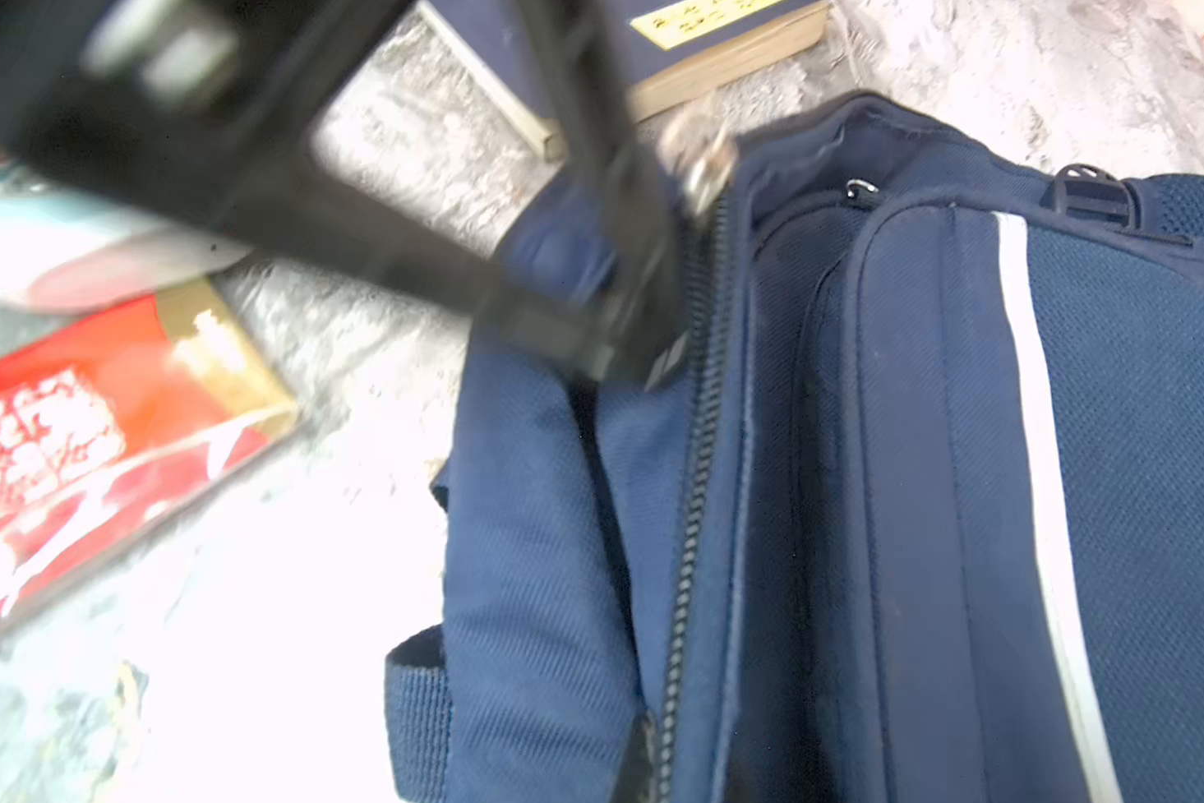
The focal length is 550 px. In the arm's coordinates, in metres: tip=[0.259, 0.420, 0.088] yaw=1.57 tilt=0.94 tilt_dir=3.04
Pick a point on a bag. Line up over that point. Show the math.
Bag: pixel (904, 636)
Spot straight below the gripper: (666, 744)
Gap right in the image: about 0.048 m
Gap up in the image: about 0.017 m
Image right, in the arm's axes = (cos(yaw), sin(yaw)) = (cos(1.57), sin(1.57)) = (0.001, 1.000)
Image up, in the arm's axes = (-sin(yaw), cos(yaw)) = (-1.000, 0.001)
Move = gap right * image right + gap up * image up = 0.048 * (0.001, 1.000) + 0.017 * (-1.000, 0.001) = (-0.017, 0.048) m
Goal = tip + move = (0.259, 0.420) + (-0.017, 0.048) = (0.242, 0.468) m
Distance to move = sqrt((-0.017)^2 + 0.048^2) = 0.051 m
Lined up to begin with (within 0.02 m)? 0.051 >= 0.02, so no
